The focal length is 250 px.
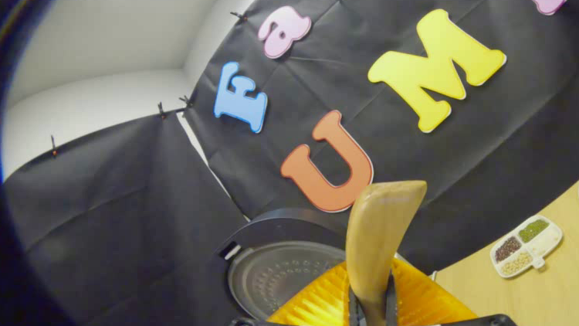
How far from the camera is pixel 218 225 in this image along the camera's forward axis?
98.9 centimetres

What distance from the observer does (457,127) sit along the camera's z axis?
1.818 feet

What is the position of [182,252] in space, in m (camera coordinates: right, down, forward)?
(-0.558, 0.480, 1.069)

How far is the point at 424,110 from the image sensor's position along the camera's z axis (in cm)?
60.7

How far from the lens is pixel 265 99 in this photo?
903 mm

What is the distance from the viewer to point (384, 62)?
0.656 m

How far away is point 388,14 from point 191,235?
126.8 centimetres

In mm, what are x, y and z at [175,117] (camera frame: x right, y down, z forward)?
(-593, -250, 1146)

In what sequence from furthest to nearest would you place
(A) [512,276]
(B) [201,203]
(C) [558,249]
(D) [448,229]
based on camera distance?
(B) [201,203]
(D) [448,229]
(A) [512,276]
(C) [558,249]

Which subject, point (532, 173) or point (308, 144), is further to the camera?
point (308, 144)

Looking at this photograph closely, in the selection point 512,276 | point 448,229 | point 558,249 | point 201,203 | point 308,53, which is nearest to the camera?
point 558,249

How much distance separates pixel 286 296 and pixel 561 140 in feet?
2.470

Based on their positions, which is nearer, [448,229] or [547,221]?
[547,221]

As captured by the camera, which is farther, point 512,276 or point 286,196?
point 286,196

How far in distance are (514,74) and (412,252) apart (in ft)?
2.240

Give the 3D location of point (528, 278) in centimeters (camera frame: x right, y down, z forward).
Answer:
(41.2, 25.7, 24.3)

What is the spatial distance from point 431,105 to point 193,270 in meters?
1.255

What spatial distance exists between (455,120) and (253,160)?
2.336ft

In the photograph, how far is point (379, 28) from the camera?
2.125ft

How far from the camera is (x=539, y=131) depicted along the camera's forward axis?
39.1 cm

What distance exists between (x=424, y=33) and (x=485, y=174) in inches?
20.14

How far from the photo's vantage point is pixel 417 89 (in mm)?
609

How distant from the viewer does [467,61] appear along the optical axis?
0.499 metres
